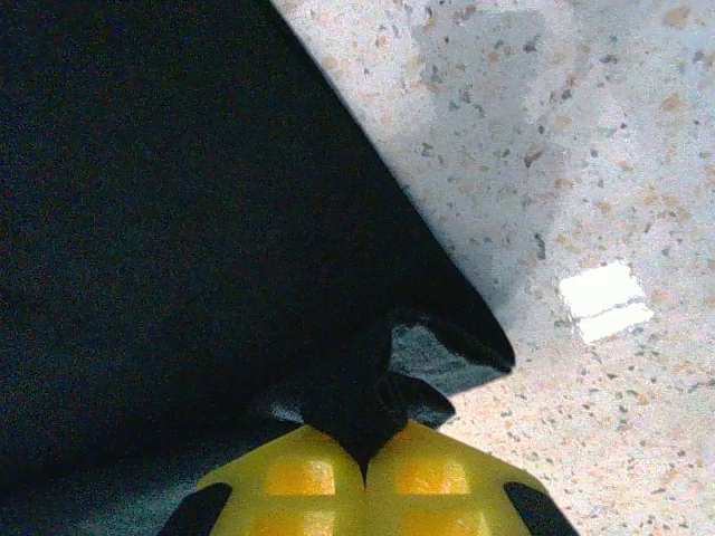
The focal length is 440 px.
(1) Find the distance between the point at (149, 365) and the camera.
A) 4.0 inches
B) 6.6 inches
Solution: B
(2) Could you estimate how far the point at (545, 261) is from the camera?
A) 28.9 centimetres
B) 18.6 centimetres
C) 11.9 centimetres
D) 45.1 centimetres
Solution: C
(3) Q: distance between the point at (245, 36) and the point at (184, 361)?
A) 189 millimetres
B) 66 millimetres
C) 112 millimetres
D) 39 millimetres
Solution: C
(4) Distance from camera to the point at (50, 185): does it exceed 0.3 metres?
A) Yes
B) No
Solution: B
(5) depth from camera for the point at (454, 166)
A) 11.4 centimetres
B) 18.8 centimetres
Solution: A
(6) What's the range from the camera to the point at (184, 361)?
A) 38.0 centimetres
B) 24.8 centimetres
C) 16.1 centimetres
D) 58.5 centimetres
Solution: C
